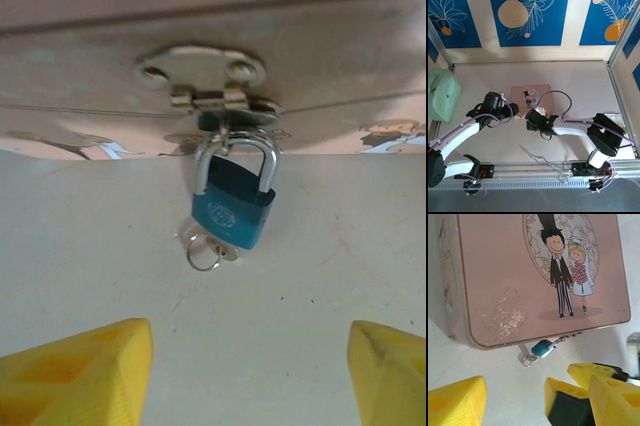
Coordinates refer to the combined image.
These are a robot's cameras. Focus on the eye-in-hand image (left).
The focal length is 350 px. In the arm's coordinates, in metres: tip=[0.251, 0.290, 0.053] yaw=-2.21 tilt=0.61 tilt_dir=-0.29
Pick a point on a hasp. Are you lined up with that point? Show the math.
Hasp: pixel (221, 93)
Going straight down, the gripper lands at: (273, 314)
Gap right in the image ≈ 0.000 m
Gap up in the image ≈ 0.055 m
Image right, in the arm's axes = (cos(yaw), sin(yaw)) = (cos(-2.21), sin(-2.21)) = (-0.597, -0.803)
Image up, in the arm's axes = (-sin(yaw), cos(yaw)) = (0.803, -0.597)
Move = gap right * image right + gap up * image up = 0.000 * (-0.597, -0.803) + 0.055 * (0.803, -0.597) = (0.044, -0.033) m
New position = tip + move = (0.251, 0.290) + (0.044, -0.033) = (0.295, 0.257) m
Distance to move = sqrt(0.044^2 + (-0.033)^2) = 0.055 m
Lined up (within 0.02 m)? 0.055 >= 0.02, so no
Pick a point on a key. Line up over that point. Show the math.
Key: pixel (214, 255)
Going straight down, the gripper lands at: (273, 314)
Gap right in the image ≈ -0.023 m
Gap up in the image ≈ 0.021 m
Image right, in the arm's axes = (cos(yaw), sin(yaw)) = (cos(-2.21), sin(-2.21)) = (-0.597, -0.803)
Image up, in the arm's axes = (-sin(yaw), cos(yaw)) = (0.803, -0.597)
Move = gap right * image right + gap up * image up = -0.023 * (-0.597, -0.803) + 0.021 * (0.803, -0.597) = (0.031, 0.006) m
New position = tip + move = (0.251, 0.290) + (0.031, 0.006) = (0.282, 0.296) m
Distance to move = sqrt(0.031^2 + 0.006^2) = 0.032 m
Lined up to begin with (within 0.02 m)? 0.032 >= 0.02, so no
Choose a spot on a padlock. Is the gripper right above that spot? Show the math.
Padlock: pixel (230, 209)
Going straight down, the gripper lands at: (273, 314)
Gap right in the image ≈ -0.008 m
Gap up in the image ≈ 0.035 m
Image right, in the arm's axes = (cos(yaw), sin(yaw)) = (cos(-2.21), sin(-2.21)) = (-0.597, -0.803)
Image up, in the arm's axes = (-sin(yaw), cos(yaw)) = (0.803, -0.597)
Move = gap right * image right + gap up * image up = -0.008 * (-0.597, -0.803) + 0.035 * (0.803, -0.597) = (0.033, -0.014) m
New position = tip + move = (0.251, 0.290) + (0.033, -0.014) = (0.284, 0.276) m
Distance to move = sqrt(0.033^2 + (-0.014)^2) = 0.036 m
Lined up (within 0.02 m)? 0.036 >= 0.02, so no
